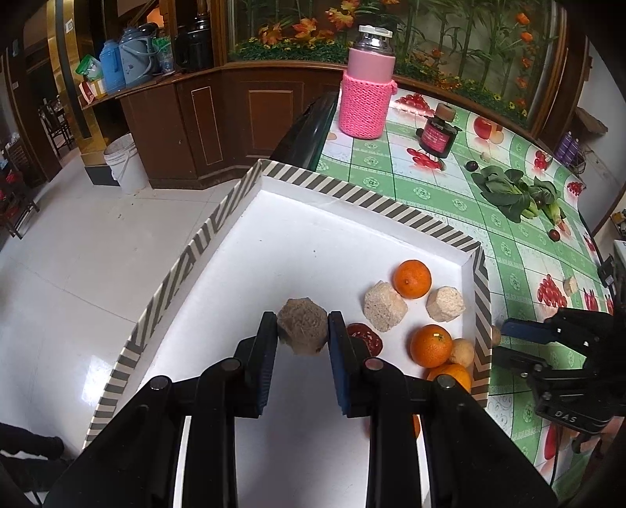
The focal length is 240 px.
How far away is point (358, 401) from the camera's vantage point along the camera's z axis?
68mm

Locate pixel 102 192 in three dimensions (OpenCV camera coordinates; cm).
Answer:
(-161.6, -51.8, 141.2)

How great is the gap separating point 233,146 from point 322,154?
3.961ft

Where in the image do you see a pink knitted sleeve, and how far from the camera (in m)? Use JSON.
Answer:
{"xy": [366, 102], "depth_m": 0.289}

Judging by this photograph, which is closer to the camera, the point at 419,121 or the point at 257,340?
the point at 257,340

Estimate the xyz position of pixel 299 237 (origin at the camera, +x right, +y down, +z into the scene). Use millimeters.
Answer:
(-1, -16, 203)

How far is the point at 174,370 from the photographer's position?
13.1 centimetres

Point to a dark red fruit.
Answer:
[366, 336]

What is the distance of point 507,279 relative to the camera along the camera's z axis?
203mm

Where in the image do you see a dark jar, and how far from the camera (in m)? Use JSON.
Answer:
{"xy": [436, 135], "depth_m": 0.313}

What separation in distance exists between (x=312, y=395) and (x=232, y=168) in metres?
1.48

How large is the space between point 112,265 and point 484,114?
7.128 ft

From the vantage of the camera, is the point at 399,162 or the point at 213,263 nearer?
the point at 213,263

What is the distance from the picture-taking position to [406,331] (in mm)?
165

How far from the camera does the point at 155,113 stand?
93.8cm

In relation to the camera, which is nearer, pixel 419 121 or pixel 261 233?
pixel 261 233

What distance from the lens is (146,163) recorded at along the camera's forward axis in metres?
1.23

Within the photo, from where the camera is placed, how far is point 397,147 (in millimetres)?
341

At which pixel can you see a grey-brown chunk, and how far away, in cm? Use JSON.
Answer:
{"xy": [302, 334], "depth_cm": 10.7}

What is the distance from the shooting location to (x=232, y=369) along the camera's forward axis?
0.08 metres

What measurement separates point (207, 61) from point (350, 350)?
1.34 m
